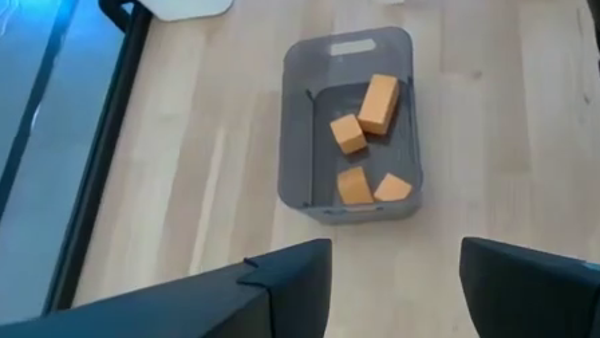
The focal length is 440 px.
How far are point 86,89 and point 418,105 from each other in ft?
5.936

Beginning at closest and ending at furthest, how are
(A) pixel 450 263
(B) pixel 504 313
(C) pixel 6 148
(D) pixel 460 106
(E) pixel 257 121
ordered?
(B) pixel 504 313
(A) pixel 450 263
(D) pixel 460 106
(E) pixel 257 121
(C) pixel 6 148

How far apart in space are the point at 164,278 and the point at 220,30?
0.356 metres

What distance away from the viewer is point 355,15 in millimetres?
593

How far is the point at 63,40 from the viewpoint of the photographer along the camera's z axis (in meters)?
2.151

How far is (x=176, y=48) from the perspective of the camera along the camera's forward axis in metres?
0.663

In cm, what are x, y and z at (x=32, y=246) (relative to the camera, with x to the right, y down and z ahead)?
(-96.5, 28.4, 169.1)

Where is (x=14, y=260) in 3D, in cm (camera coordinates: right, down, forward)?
(-102.8, 33.6, 168.8)

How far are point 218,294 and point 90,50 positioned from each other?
2268 millimetres

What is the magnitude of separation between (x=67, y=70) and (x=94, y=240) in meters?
1.748

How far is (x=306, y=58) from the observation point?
0.506m

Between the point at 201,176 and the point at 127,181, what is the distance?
0.338 feet

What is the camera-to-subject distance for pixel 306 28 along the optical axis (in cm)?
60.8

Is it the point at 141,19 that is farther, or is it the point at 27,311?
the point at 27,311

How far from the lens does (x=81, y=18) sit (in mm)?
2181

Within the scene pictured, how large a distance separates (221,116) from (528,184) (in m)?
0.386

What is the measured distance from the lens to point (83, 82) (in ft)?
6.537

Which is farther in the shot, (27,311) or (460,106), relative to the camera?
(27,311)

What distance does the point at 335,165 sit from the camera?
0.510 meters

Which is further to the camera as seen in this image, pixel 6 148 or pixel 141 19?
pixel 6 148

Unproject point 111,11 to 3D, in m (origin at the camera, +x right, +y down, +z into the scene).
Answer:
(-0.284, -0.239, 0.711)

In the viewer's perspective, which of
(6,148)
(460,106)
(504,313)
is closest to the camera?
(504,313)

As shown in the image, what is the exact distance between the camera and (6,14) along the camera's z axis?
2362 mm
